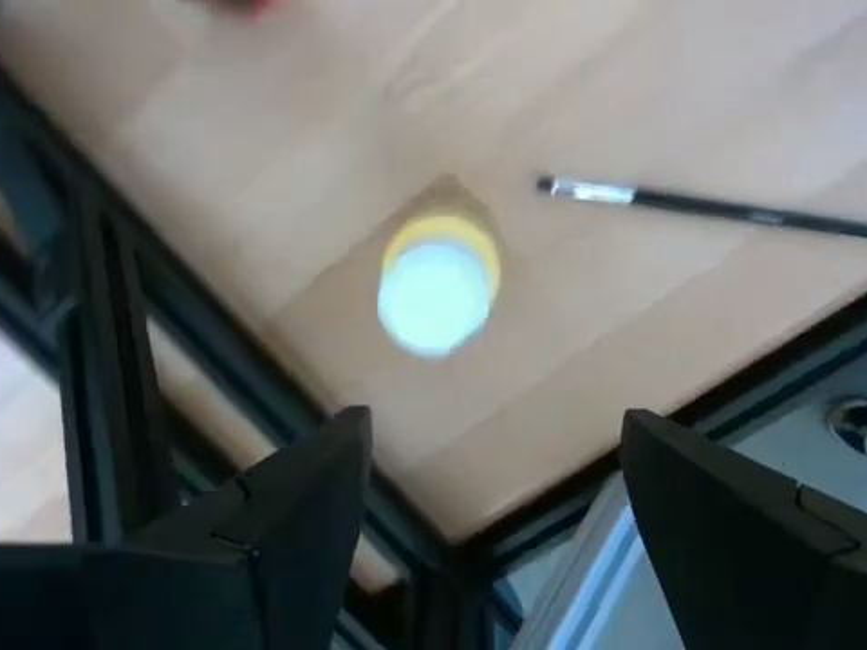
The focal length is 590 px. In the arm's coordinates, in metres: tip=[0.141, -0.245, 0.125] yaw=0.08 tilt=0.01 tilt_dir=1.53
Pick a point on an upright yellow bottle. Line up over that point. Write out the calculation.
Upright yellow bottle: at (439, 291)
Going straight down, the gripper lands at: (466, 265)
Offset right in the picture: about -0.011 m
Offset up in the picture: about 0.017 m, ignoring height (the point only appears below the landing spot because of the viewpoint)
Picture right, in the arm's axes = (cos(yaw), sin(yaw)) = (cos(0.08), sin(0.08)) = (0.997, 0.080)
Picture up, in the arm's axes = (-sin(yaw), cos(yaw)) = (-0.080, 0.997)
Move = offset right * picture right + offset up * picture up = -0.011 * (0.997, 0.080) + 0.017 * (-0.080, 0.997) = (-0.012, 0.016) m
New position = tip + move = (0.141, -0.245) + (-0.012, 0.016) = (0.129, -0.229) m
Distance to move = sqrt((-0.012)^2 + 0.016^2) = 0.02000 m
Lined up already (within 0.02 m)? 0.02000 >= 0.02, so no
